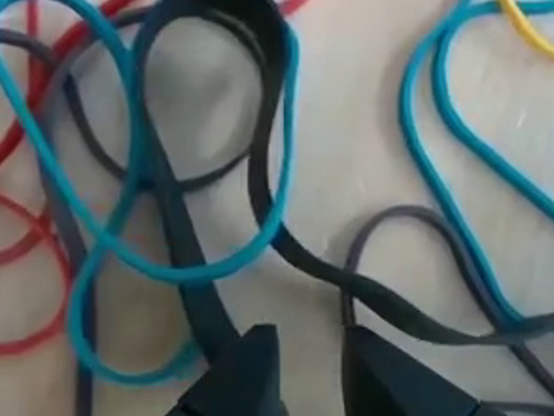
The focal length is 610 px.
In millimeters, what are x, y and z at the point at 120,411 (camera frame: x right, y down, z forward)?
(-29, 38, 111)

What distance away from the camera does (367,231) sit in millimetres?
133

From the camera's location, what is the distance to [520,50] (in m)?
0.157

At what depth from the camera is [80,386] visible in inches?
4.30

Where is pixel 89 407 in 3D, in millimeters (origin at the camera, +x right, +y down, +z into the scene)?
(-34, 36, 109)

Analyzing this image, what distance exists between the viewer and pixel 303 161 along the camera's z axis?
0.437 ft

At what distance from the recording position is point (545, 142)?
152mm

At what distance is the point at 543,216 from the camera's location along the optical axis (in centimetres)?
14.6

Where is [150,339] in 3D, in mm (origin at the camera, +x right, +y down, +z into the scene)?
(-24, 25, 115)

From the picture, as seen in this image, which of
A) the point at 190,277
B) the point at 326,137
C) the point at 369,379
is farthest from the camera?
the point at 326,137

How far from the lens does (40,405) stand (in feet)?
0.352

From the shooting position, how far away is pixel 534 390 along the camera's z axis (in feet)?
0.440

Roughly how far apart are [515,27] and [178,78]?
0.284ft

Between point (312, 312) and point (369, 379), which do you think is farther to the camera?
point (312, 312)

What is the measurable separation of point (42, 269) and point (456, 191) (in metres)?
0.090

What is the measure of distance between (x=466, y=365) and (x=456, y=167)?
4.5 centimetres

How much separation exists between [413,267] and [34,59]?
0.089 m

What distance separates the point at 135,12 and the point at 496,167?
0.088m

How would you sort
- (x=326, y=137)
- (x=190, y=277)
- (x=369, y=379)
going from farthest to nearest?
(x=326, y=137)
(x=190, y=277)
(x=369, y=379)

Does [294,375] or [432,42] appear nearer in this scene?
[294,375]

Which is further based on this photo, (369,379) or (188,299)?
(188,299)

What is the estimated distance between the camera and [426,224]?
137 millimetres

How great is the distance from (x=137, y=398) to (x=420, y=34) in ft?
0.341
